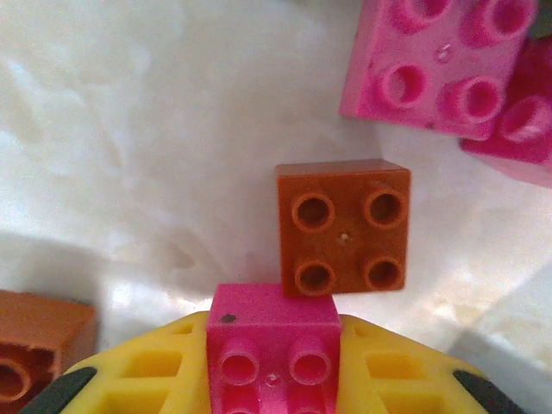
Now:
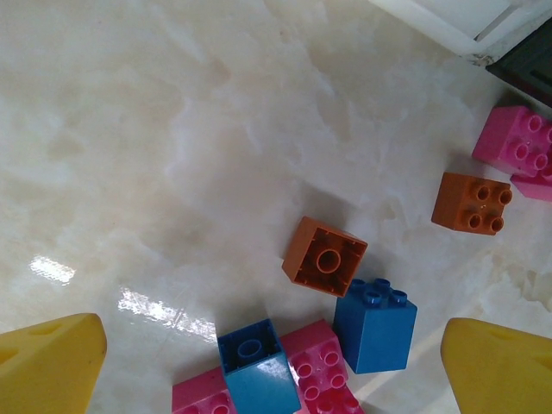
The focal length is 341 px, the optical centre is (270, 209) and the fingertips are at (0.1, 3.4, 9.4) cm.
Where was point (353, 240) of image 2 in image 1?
[26, 346]
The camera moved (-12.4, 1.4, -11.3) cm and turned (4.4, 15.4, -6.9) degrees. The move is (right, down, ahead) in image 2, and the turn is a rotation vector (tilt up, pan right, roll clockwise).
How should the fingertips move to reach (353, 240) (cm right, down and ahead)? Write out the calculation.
Same point in image 1: (26, 346)
Lens distortion: small
Corrected for the turn = (26, 346) rotated by (-4.4, -15.4, 6.9) degrees = (-191, 378)
Disparity in x = -191 - 353 = -544 px
Pixels from centre = -191 - 270 = -461 px
Depth = (focal length * move right - pixels from centre * move ahead) / disparity = (341 * (-12.4) - (-461) * (-11.3)) / (-544) = (-4228.4 - 5209.3) / (-544) = -9437.7 / (-544) = 17.3 cm
Right of the camera = (x - centre x) * depth / focal length = (353 - 270) * 17.3 / 341 = 4.2 cm
Down from the camera = (y - centre y) * depth / focal length = (240 - 209) * 17.3 / 341 = 1.6 cm
Offset = (right, down, depth) - fingertips = (4.2, 1.6, 17.3) - (0.1, 3.4, 9.4) = (4.1, -1.8, 7.9) cm
Between the fingers? no
